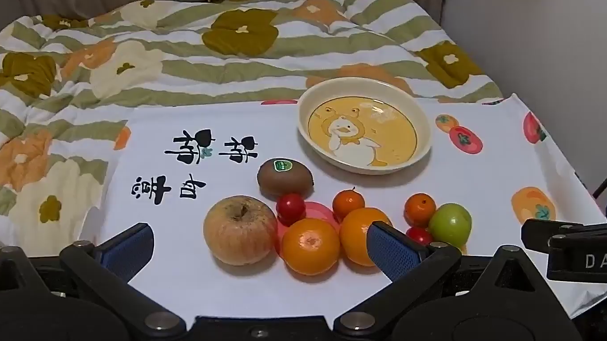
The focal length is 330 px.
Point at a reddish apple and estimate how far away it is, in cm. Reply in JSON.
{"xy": [240, 229], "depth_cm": 29.7}
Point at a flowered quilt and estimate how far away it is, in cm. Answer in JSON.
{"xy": [176, 56], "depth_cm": 98.6}
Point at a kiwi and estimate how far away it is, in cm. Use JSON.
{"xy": [285, 178], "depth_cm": 37.4}
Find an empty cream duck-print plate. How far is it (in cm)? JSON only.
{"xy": [365, 125], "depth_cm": 47.2}
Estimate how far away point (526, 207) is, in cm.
34.9
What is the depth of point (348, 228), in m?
0.313
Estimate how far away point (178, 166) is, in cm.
44.1
